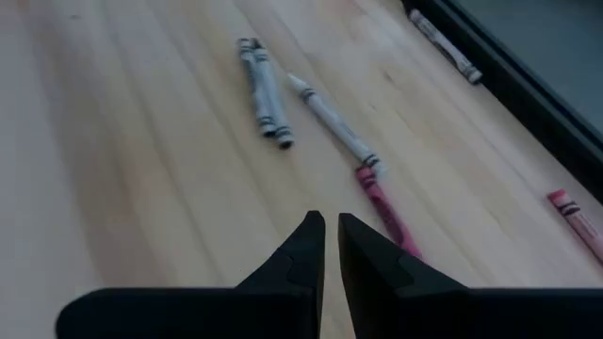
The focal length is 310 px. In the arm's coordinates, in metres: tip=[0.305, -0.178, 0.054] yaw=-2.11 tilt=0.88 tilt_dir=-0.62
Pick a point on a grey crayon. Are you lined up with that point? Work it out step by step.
Grey crayon: pixel (265, 119)
Where the gripper would land if it went straight down: (314, 261)
Gap right in the picture ~ -0.031 m
Gap up in the picture ~ 0.081 m
Picture right, in the arm's axes = (cos(yaw), sin(yaw)) = (cos(-2.11), sin(-2.11)) = (-0.513, -0.858)
Picture up, in the arm's axes = (-sin(yaw), cos(yaw)) = (0.858, -0.513)
Move = gap right * picture right + gap up * picture up = -0.031 * (-0.513, -0.858) + 0.081 * (0.858, -0.513) = (0.085, -0.015) m
New position = tip + move = (0.305, -0.178) + (0.085, -0.015) = (0.390, -0.193) m
Distance to move = sqrt(0.085**2 + (-0.015)**2) = 0.086 m
Lined up (within 0.02 m)? 0.086 >= 0.02, so no
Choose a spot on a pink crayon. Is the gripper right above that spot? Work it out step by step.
Pink crayon: pixel (397, 227)
Where the gripper would land if it went straight down: (314, 261)
Gap right in the picture ~ 0.046 m
Gap up in the picture ~ 0.019 m
Picture right, in the arm's axes = (cos(yaw), sin(yaw)) = (cos(-2.11), sin(-2.11)) = (-0.513, -0.858)
Picture up, in the arm's axes = (-sin(yaw), cos(yaw)) = (0.858, -0.513)
Move = gap right * picture right + gap up * picture up = 0.046 * (-0.513, -0.858) + 0.019 * (0.858, -0.513) = (-0.007, -0.049) m
New position = tip + move = (0.305, -0.178) + (-0.007, -0.049) = (0.298, -0.227) m
Distance to move = sqrt((-0.007)**2 + (-0.049)**2) = 0.049 m
Lined up (within 0.02 m)? 0.049 >= 0.02, so no
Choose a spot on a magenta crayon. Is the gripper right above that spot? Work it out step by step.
Magenta crayon: pixel (563, 203)
Where the gripper would land if it went straight down: (314, 261)
Gap right in the picture ~ 0.151 m
Gap up in the picture ~ 0.037 m
Picture right, in the arm's axes = (cos(yaw), sin(yaw)) = (cos(-2.11), sin(-2.11)) = (-0.513, -0.858)
Picture up, in the arm's axes = (-sin(yaw), cos(yaw)) = (0.858, -0.513)
Move = gap right * picture right + gap up * picture up = 0.151 * (-0.513, -0.858) + 0.037 * (0.858, -0.513) = (-0.046, -0.149) m
New position = tip + move = (0.305, -0.178) + (-0.046, -0.149) = (0.259, -0.327) m
Distance to move = sqrt((-0.046)**2 + (-0.149)**2) = 0.156 m
Lined up (within 0.02 m)? 0.156 >= 0.02, so no
